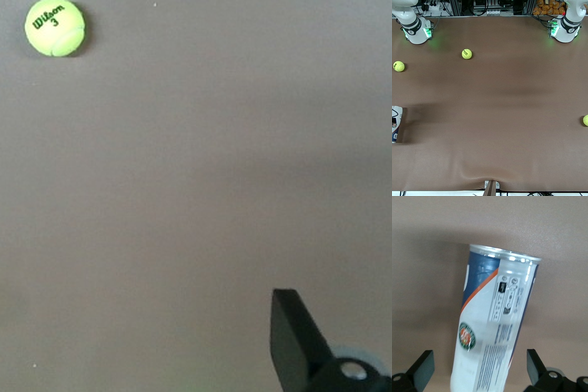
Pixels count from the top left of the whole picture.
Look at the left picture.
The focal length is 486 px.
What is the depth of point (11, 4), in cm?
60.5
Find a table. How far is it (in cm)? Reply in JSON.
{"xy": [129, 326], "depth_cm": 68.2}
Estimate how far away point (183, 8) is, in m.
0.606
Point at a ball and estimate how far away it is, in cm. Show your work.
Location: (55, 26)
Edge pixels: (24, 27), (85, 27)
Span in the image = 85 − 24 = 61 px
Physical span ≈ 7.0 cm
Depth = focal length × physical span ÷ span in the image = 486 × 7.0 ÷ 61 = 55.8 cm
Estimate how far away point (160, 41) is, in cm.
61.3
